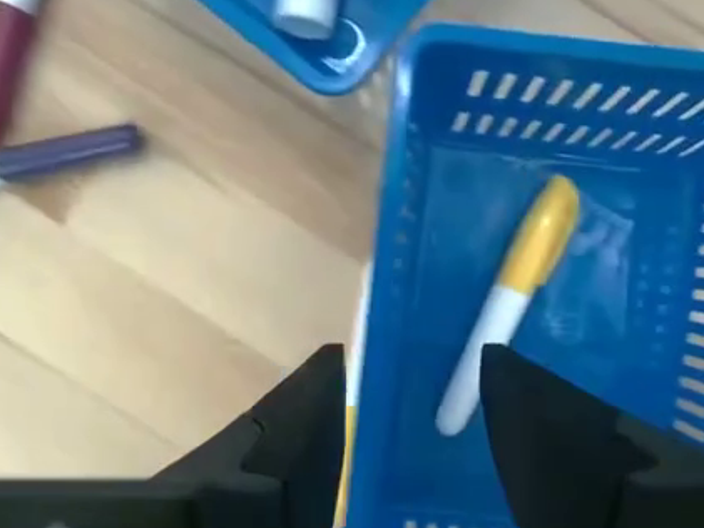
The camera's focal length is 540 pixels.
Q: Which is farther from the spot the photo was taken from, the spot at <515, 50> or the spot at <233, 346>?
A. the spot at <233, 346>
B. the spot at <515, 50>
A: A
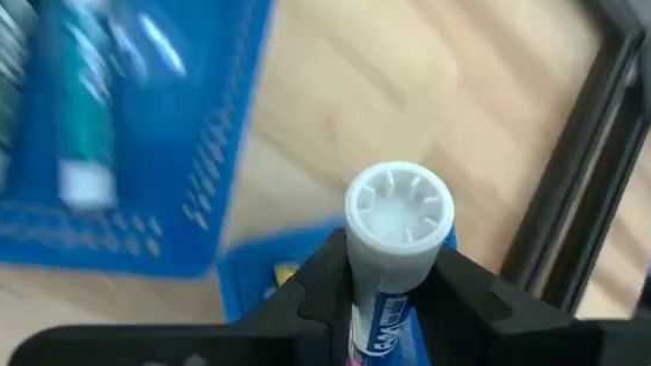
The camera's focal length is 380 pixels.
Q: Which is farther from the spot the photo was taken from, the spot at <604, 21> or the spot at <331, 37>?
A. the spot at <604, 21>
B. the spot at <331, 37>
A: A
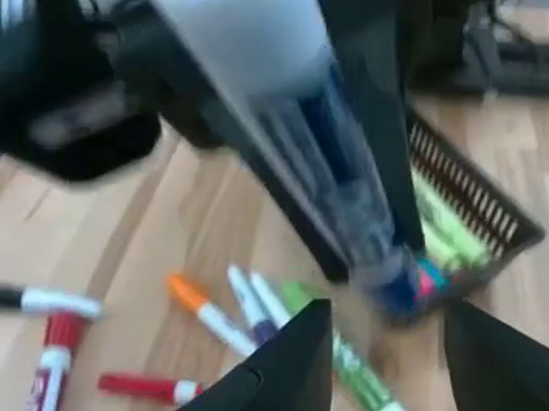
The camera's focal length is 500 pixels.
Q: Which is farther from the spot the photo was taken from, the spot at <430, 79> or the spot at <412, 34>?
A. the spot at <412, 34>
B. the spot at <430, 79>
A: B
